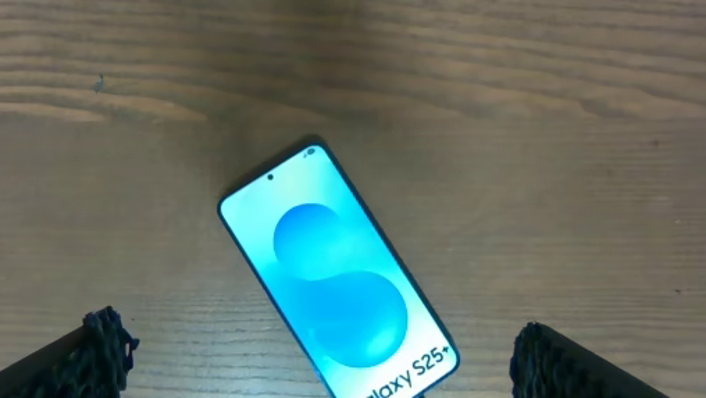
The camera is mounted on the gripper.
[request] the depth at the spot at pixel (341, 227)?
A. 410 mm
B. 264 mm
[reply] B
[request] How far is the spot at pixel (699, 20) from where the picture was taken?
A. 535 mm
B. 319 mm
C. 114 mm
D. 191 mm
[reply] B
[request] What's the camera's distance to the spot at pixel (553, 301)?
A. 435 mm
B. 287 mm
[reply] B
[request] Q: distance between the spot at pixel (637, 272) and the spot at pixel (278, 6)?
A. 282 mm
B. 575 mm
[reply] A
[request] camera to the spot at pixel (637, 272) distance pls
A. 98 mm
B. 296 mm
C. 170 mm
D. 57 mm
[reply] B
[request] In this picture, how far from the camera is the spot at pixel (278, 6)?
A. 282 mm
B. 133 mm
[reply] A
[request] The spot at pixel (701, 359) — depth?
A. 296 mm
B. 172 mm
[reply] A
[request] Say the depth of the spot at pixel (445, 327).
A. 65 mm
B. 105 mm
C. 170 mm
D. 277 mm
[reply] D
